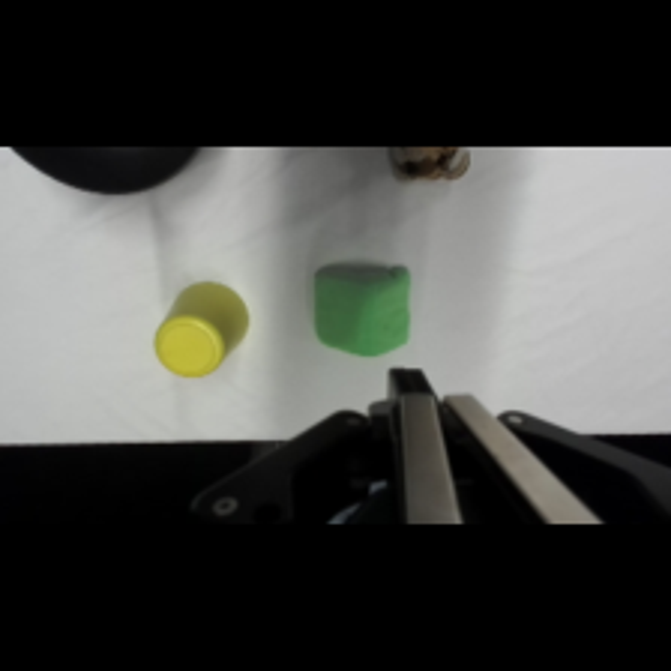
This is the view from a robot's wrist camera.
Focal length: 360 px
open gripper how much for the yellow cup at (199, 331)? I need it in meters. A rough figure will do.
0.10 meters

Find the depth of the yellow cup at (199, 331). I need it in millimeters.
308 millimeters

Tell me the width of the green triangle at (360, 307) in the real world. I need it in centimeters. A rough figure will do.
10 centimeters

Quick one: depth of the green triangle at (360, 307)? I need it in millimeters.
351 millimeters

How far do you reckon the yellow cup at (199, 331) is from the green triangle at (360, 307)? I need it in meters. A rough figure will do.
0.15 meters

